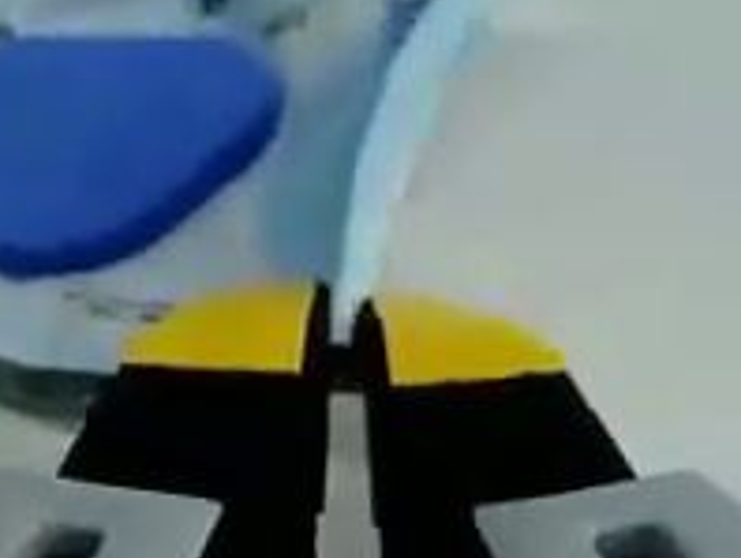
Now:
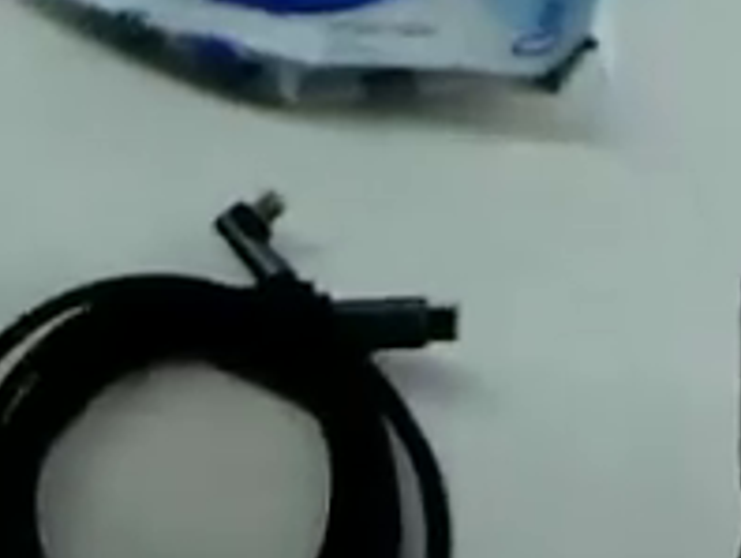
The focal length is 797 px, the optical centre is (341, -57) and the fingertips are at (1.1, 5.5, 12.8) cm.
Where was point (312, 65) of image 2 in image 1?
[29, 366]
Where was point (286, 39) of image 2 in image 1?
[7, 324]
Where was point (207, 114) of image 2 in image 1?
out of view
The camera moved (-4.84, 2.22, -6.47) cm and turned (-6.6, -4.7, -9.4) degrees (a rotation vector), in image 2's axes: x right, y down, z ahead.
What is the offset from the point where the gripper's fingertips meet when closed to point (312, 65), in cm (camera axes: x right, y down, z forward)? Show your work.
Same point in image 1: (29, 366)
Lens distortion: too large to triangulate
Estimated depth ≈ 19.8 cm
Right of the camera = (x − centre x) × depth / focal length = (312 − 341) × 19.8 / 797 = -0.7 cm
Down from the camera = (y − centre y) × depth / focal length = (65 − (-57)) × 19.8 / 797 = 3.0 cm
From the fingertips = (right, down, depth) − fingertips = (-0.7, 3.0, 19.8) − (1.1, 5.5, 12.8) = (-1.8, -2.5, 7.0) cm
If I closed now, would that point be between the fingertips? no
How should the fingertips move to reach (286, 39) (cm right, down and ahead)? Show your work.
Same point in image 1: (7, 324)
Lens distortion: too large to triangulate
Estimated depth ≈ 21.1 cm
Right of the camera = (x − centre x) × depth / focal length = (286 − 341) × 21.1 / 797 = -1.5 cm
Down from the camera = (y − centre y) × depth / focal length = (39 − (-57)) × 21.1 / 797 = 2.5 cm
From the fingertips = (right, down, depth) − fingertips = (-1.5, 2.5, 21.1) − (1.1, 5.5, 12.8) = (-2.6, -3.0, 8.3) cm
If I closed now, would that point be between the fingertips? no
